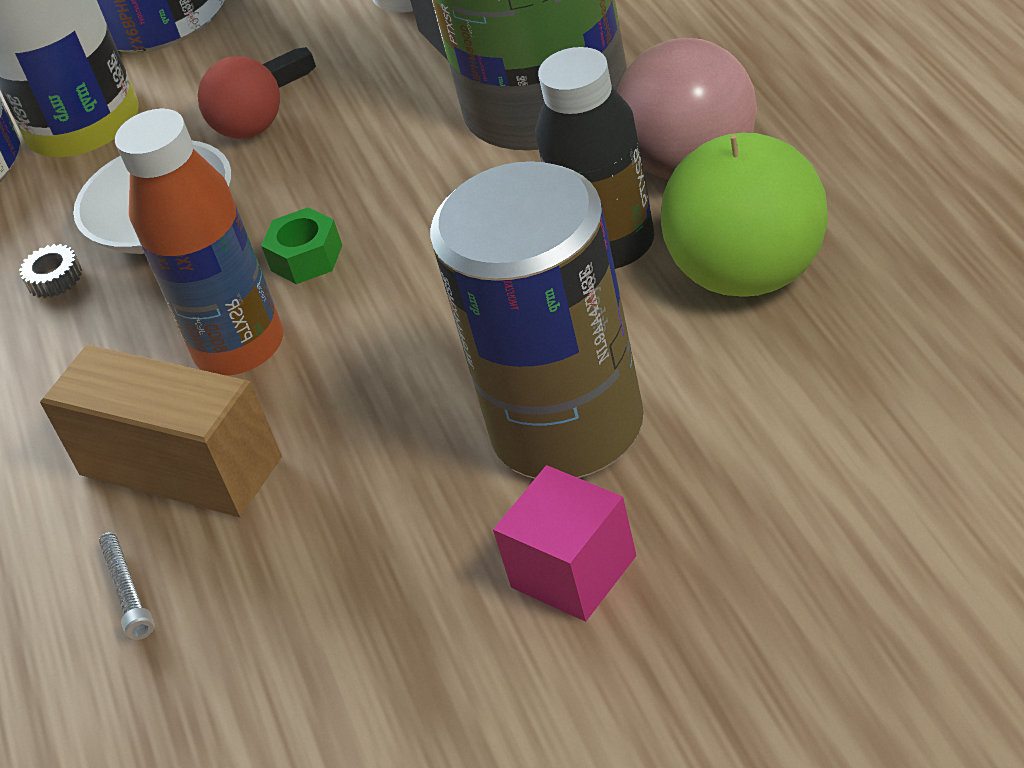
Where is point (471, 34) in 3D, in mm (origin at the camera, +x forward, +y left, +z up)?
(869, 19, 167)

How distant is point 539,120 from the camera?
802 mm

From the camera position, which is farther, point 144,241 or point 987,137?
point 987,137

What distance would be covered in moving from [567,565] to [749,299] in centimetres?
18.7

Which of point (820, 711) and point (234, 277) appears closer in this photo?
point (820, 711)

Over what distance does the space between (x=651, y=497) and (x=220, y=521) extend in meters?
0.185

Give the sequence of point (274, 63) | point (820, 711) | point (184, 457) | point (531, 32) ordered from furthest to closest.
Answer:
point (274, 63), point (531, 32), point (184, 457), point (820, 711)

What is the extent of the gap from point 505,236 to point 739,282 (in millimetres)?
140

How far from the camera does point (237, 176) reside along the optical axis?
94.3cm

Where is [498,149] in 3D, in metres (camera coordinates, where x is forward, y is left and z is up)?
(0.917, 0.007, 0.118)

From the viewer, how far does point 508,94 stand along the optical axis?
2.914 feet

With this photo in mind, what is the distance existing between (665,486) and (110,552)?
0.233 m

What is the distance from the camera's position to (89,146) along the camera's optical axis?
98.3cm

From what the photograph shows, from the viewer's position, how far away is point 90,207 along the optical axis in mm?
922

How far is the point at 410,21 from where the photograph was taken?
3.323 feet

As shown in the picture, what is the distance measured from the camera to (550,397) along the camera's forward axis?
0.713m

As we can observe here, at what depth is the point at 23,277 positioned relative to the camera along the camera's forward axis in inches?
35.50
